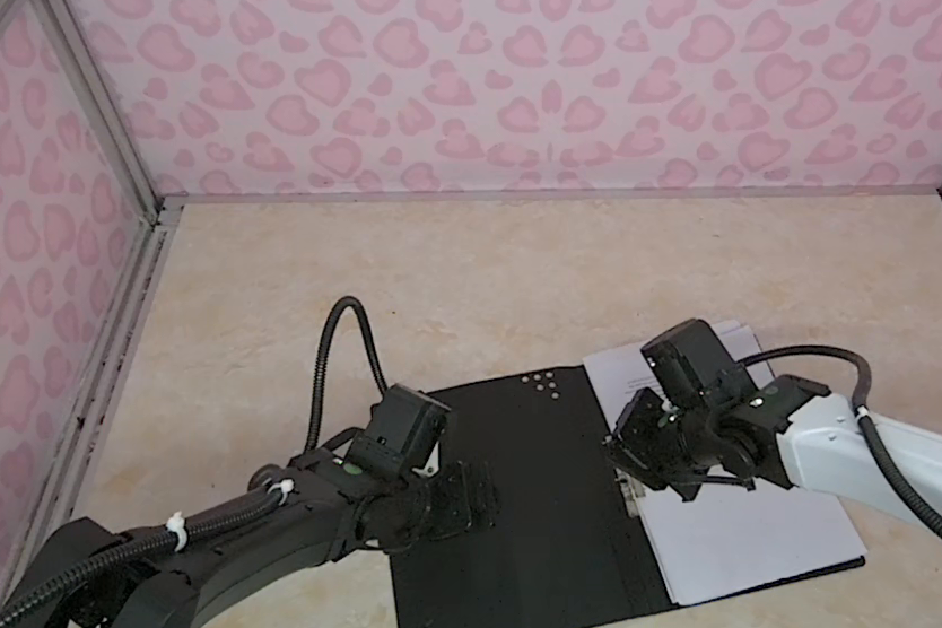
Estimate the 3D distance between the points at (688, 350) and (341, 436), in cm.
30.3
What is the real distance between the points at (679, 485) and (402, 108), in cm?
63.2
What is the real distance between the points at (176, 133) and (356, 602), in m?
0.692
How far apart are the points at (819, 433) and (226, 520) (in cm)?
41.2
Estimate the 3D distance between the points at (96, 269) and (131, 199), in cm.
13.0
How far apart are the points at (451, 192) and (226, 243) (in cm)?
33.1
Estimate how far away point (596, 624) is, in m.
0.845
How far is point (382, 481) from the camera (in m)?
0.671
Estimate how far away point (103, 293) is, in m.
1.168
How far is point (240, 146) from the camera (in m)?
1.202
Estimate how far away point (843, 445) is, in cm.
58.8
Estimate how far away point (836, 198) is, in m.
1.236
